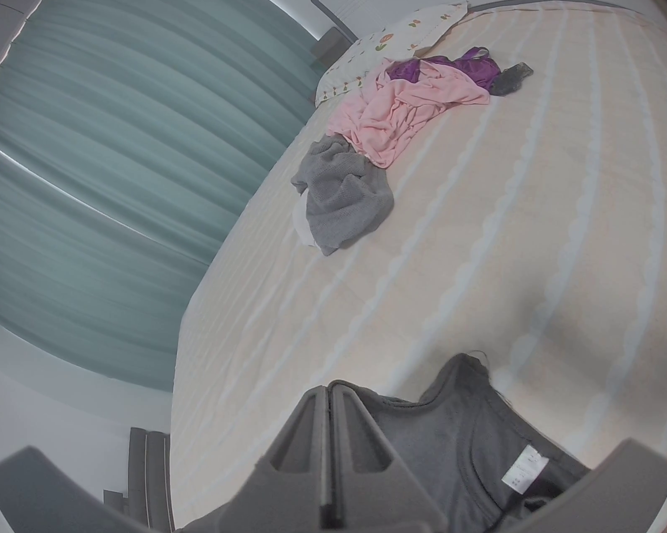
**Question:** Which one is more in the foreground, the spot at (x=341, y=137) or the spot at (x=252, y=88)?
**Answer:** The spot at (x=341, y=137).

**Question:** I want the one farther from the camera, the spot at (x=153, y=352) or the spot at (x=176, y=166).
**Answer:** The spot at (x=153, y=352).

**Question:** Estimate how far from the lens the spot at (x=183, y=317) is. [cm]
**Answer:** 117.6cm.

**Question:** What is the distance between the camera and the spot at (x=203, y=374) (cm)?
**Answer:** 53.3cm.

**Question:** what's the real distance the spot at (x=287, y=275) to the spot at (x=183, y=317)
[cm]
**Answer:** 119.0cm.

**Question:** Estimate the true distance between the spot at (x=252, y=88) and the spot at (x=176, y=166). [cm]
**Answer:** 66.5cm.

